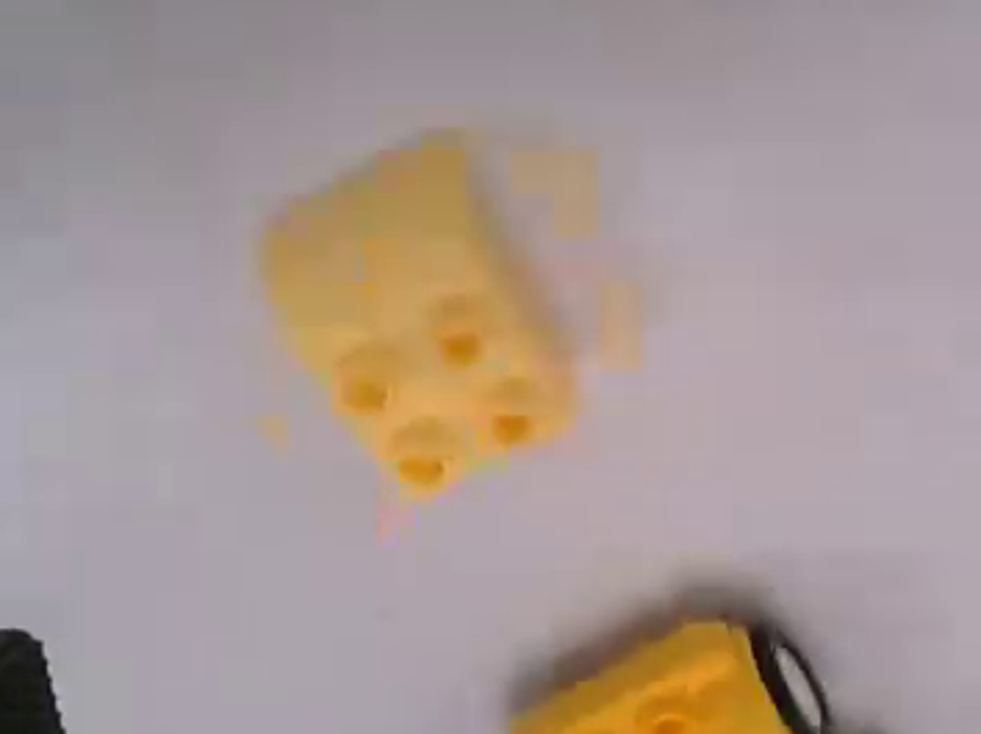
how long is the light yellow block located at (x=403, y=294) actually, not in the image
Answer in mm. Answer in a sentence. In real life, the light yellow block located at (x=403, y=294) is about 48 millimeters long.
